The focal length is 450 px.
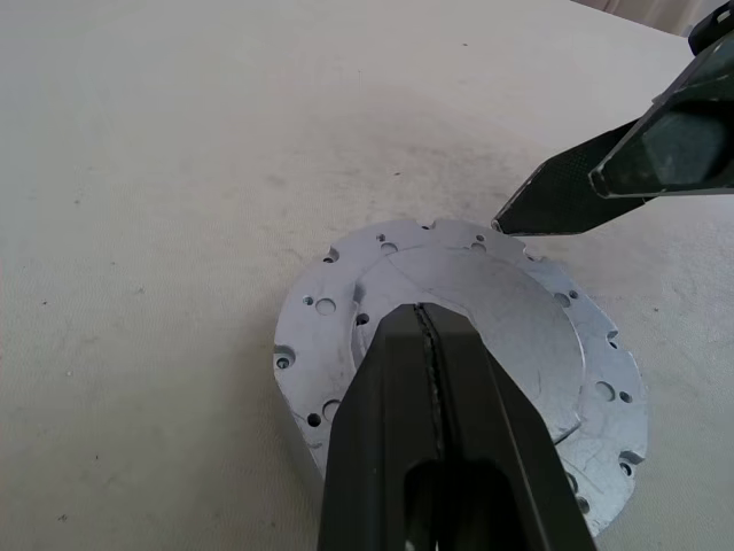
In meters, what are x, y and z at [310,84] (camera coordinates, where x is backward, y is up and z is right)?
(-0.240, 0.103, -0.030)

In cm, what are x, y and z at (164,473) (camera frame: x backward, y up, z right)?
(-10.8, -4.7, -4.9)

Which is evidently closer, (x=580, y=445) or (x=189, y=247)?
(x=580, y=445)

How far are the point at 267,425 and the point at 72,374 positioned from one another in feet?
0.177

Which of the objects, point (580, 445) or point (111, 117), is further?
point (111, 117)

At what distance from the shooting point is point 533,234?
150 mm

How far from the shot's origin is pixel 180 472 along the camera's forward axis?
0.109m

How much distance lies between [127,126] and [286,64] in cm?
9.9

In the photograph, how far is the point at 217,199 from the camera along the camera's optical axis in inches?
6.75

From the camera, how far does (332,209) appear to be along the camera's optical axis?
18.1 centimetres

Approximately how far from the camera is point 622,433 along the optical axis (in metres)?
0.103

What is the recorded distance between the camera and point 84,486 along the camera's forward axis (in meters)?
0.103

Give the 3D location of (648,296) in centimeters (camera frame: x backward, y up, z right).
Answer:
(-16.9, -0.7, 10.7)

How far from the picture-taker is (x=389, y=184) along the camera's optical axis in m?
0.197

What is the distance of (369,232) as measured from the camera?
13.4 centimetres

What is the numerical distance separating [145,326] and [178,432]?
35mm

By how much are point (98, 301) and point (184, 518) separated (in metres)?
0.070

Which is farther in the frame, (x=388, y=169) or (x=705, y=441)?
(x=388, y=169)

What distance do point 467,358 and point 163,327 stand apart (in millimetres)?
98

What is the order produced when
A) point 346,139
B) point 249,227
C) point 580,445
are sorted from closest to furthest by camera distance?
point 580,445
point 249,227
point 346,139

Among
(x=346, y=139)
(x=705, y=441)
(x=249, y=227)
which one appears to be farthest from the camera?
(x=346, y=139)

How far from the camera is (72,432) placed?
0.362 feet

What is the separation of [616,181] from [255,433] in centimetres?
10.4
